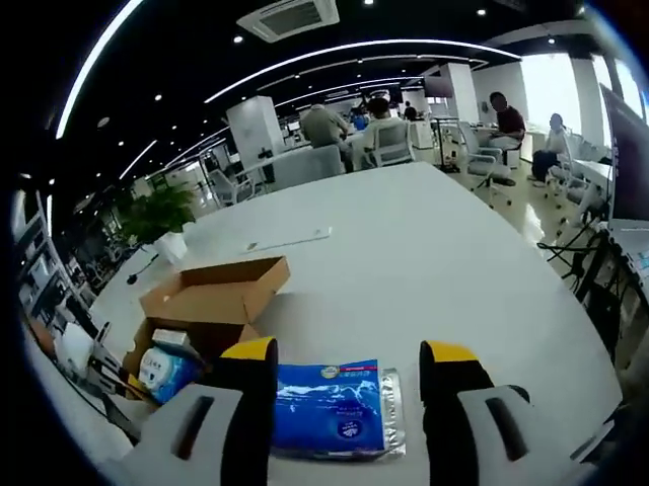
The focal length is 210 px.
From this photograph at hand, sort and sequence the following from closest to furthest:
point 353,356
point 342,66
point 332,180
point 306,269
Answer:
point 353,356 → point 306,269 → point 332,180 → point 342,66

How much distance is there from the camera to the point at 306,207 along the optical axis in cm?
78.7

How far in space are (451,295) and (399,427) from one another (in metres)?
0.216

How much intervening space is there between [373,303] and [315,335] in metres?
0.105

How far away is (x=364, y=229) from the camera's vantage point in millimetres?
539

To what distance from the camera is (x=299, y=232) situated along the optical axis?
0.614 meters

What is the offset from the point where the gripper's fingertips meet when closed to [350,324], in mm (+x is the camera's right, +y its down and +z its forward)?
(3, 60, 183)

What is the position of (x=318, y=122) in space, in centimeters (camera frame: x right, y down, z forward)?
(-27.8, -160.1, 236.3)

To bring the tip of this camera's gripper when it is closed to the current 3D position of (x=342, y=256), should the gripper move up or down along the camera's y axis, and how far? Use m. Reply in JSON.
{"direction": "up", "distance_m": 0.037}

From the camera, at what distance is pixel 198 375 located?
24.7 centimetres

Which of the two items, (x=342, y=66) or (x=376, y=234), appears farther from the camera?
(x=342, y=66)

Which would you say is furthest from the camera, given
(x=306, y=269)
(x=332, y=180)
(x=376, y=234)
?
(x=332, y=180)

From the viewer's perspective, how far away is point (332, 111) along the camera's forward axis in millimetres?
2374

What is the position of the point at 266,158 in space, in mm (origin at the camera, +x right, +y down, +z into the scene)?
(-1876, -2262, 4814)

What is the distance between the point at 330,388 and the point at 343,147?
2.860 meters

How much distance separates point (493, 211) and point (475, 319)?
1.217 ft

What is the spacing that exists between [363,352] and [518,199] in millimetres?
2932

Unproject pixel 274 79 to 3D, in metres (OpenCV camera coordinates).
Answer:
(-1.598, -4.059, 3.761)

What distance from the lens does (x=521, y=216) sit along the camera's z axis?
1711mm

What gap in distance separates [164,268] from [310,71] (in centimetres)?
540.9

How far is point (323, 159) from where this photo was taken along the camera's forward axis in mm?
1254

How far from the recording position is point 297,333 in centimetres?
31.7

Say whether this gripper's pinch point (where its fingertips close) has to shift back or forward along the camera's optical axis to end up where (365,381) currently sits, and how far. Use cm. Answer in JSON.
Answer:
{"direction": "forward", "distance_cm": 4.5}

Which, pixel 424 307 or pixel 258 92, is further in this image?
pixel 258 92

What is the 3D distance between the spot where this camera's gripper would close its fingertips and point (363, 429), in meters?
0.098

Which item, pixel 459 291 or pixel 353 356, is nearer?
pixel 353 356

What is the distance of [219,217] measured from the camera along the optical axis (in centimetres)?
105.3
